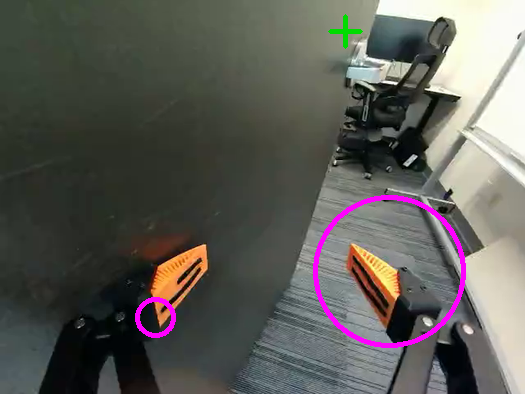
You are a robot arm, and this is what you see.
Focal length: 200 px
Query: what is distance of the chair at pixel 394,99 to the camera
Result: 1.57 meters.
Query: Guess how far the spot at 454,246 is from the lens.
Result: 1.35 meters.
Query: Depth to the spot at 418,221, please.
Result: 1.54 meters.
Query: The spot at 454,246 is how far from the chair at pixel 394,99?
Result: 1.21 meters.
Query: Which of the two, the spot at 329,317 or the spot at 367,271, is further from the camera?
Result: The spot at 329,317.
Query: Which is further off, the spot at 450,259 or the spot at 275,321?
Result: The spot at 450,259.
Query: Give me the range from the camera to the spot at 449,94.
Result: 1.84 meters.
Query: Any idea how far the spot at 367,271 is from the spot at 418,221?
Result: 1.78 meters.
